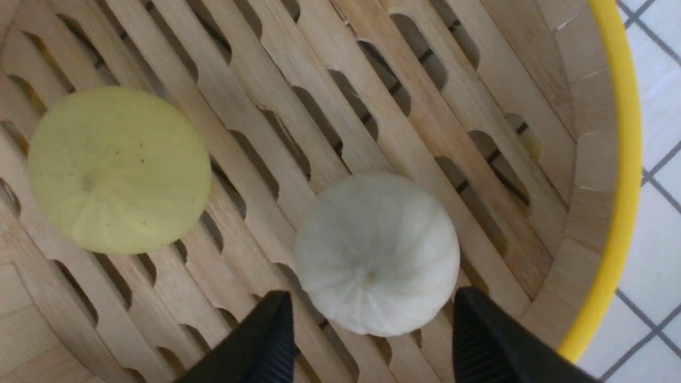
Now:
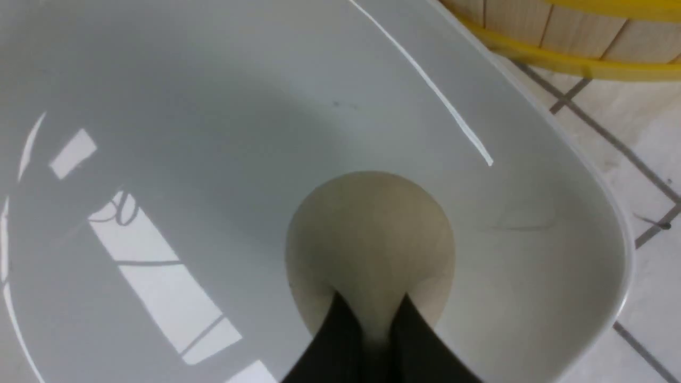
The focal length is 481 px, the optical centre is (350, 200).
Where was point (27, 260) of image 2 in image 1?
out of view
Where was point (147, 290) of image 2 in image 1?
out of view
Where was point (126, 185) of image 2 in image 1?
out of view
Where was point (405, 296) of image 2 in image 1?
on the gripper
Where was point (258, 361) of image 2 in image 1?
out of view
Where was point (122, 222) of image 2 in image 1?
out of view
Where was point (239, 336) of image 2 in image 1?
out of view
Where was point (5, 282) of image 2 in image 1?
out of view
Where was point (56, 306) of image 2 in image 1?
out of view
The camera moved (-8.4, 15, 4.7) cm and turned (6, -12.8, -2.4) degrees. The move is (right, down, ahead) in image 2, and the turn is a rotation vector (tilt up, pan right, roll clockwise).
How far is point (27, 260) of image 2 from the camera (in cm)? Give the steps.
Match in image 1: out of view, so can't triangulate
Depth ≈ 21.2 cm
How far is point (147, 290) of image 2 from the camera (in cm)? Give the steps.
Match in image 1: out of view, so can't triangulate
Depth ≈ 19.4 cm
